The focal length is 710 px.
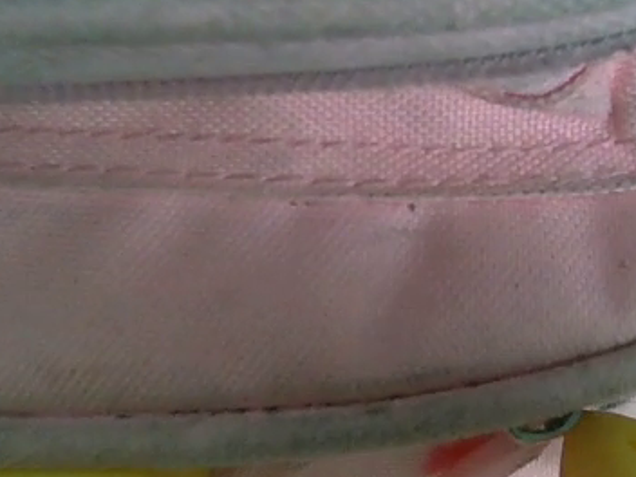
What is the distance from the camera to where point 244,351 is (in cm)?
7.6

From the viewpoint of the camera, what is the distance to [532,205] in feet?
0.250

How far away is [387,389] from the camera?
7.5cm

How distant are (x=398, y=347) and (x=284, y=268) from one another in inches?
0.58

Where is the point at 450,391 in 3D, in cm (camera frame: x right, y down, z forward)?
(1.4, 1.6, 7.4)

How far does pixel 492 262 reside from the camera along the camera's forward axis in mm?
75

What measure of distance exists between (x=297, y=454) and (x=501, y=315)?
0.025 m

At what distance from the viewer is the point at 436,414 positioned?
7.3 cm

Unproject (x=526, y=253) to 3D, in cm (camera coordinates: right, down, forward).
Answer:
(2.2, 0.2, 7.5)

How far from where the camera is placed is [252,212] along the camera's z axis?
8.0cm

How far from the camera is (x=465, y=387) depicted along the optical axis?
74 millimetres

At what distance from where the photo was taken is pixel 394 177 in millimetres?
77

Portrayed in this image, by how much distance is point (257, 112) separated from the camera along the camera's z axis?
7.8 cm

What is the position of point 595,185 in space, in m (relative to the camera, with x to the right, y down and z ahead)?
(0.030, -0.006, 0.076)

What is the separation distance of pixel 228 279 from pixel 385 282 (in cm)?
1.7

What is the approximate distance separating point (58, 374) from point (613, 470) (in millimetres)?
59

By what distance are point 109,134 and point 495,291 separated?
0.045m
